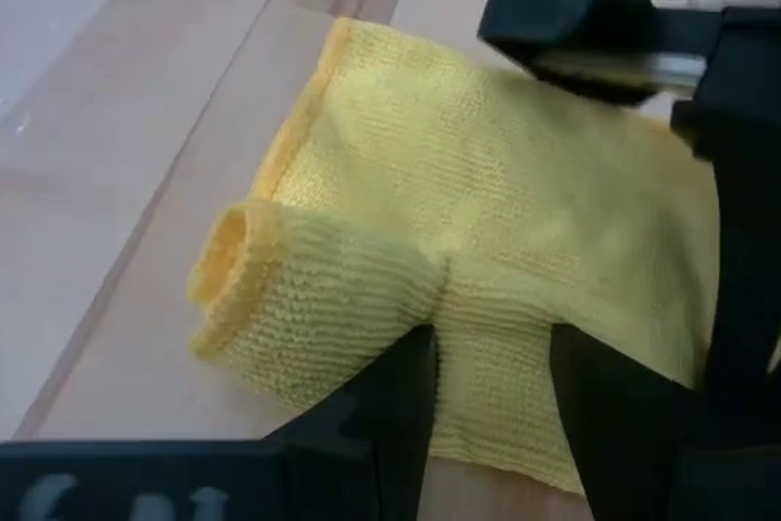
Input: How far left/right, up/down and in/out from the fingertips is the loose roll at (268, 284)? Roughly is fine.
Output: About 43 millimetres left, 22 millimetres up and 16 millimetres back.
Input: how much up/down does the arm need to go, in the gripper frame, to face the yellow towel at (489, 311) straight on
Roughly is fine.
Output: About 10 millimetres up.
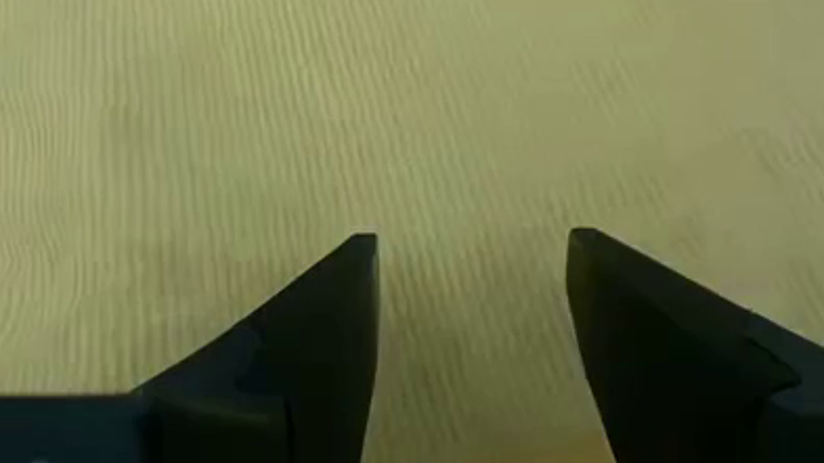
Input: How far left/right, up/down and in/out from the fingertips is the yellow towel at (470, 158)? Roughly is fine.
Output: About 2 millimetres right, 8 millimetres up and 24 millimetres forward.
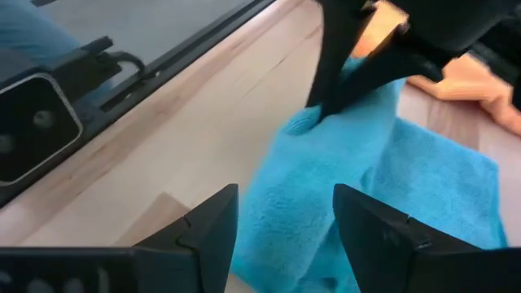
Input: How far left/right, up/down and in/out from the fingertips is the blue towel at (301, 212)? Roughly is fine.
Output: About 8 millimetres right, 18 millimetres down and 12 millimetres forward.
